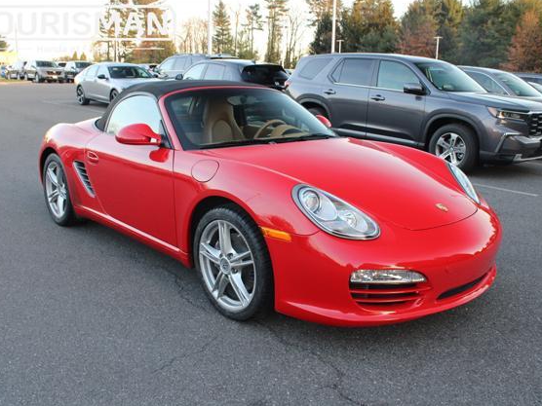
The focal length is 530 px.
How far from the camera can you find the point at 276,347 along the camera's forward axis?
2.96 m

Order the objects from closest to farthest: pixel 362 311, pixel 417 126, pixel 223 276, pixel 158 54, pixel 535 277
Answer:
pixel 362 311 → pixel 223 276 → pixel 535 277 → pixel 417 126 → pixel 158 54

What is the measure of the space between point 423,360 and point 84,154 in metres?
3.24

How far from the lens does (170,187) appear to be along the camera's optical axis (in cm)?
362

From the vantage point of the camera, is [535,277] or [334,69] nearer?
[535,277]

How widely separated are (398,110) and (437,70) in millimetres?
1011

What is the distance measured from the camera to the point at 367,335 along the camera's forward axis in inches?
120

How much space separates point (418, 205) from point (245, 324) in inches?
49.8

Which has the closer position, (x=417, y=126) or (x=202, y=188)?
(x=202, y=188)

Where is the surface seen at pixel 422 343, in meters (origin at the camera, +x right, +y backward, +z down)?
(0.86, -2.97, 0.79)

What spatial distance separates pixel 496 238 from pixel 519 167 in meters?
6.66

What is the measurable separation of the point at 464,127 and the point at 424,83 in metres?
1.01

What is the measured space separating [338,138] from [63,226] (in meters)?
2.79

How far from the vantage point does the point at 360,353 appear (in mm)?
2873

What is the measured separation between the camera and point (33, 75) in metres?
44.1

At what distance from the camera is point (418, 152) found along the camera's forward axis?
432cm

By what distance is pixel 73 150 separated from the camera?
474 centimetres

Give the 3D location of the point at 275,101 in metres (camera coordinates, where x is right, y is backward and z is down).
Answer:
(0.04, -4.44, -0.85)

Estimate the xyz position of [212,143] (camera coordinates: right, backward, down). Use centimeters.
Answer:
(-42, -377, -42)

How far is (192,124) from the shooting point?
3909mm

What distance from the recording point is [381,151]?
4.08 meters

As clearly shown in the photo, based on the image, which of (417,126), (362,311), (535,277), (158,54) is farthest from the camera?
(158,54)

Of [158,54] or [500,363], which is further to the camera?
[158,54]
